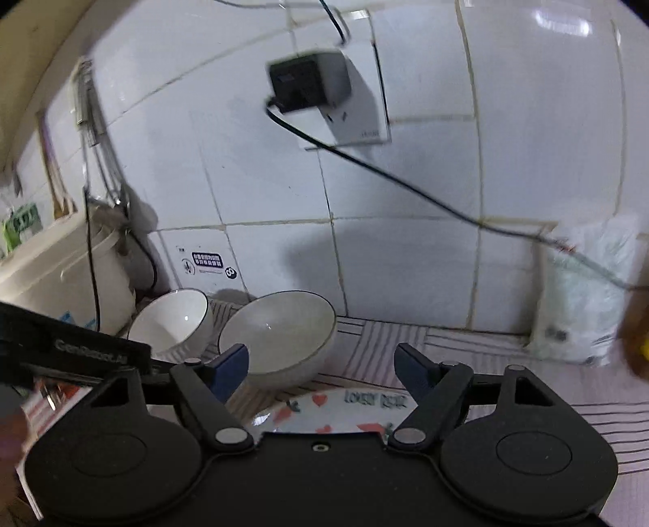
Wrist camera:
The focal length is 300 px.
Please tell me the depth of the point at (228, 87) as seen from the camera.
26.4 centimetres

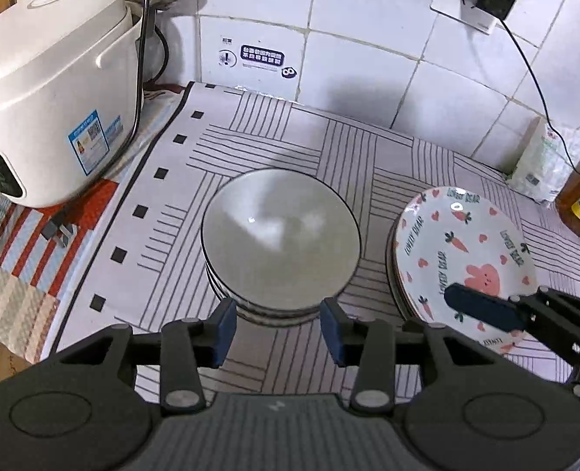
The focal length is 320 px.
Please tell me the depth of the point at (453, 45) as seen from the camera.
32.2 centimetres

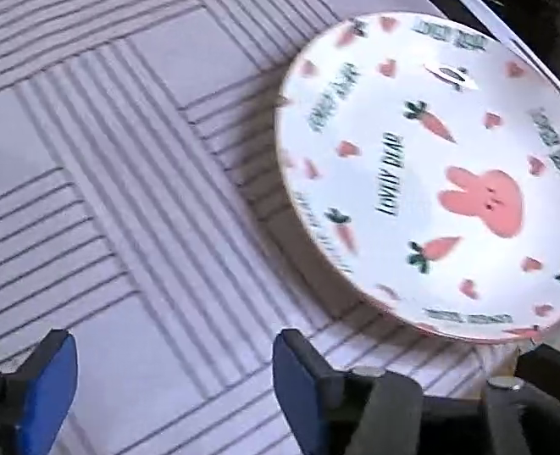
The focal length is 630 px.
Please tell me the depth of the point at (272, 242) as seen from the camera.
31.7 centimetres

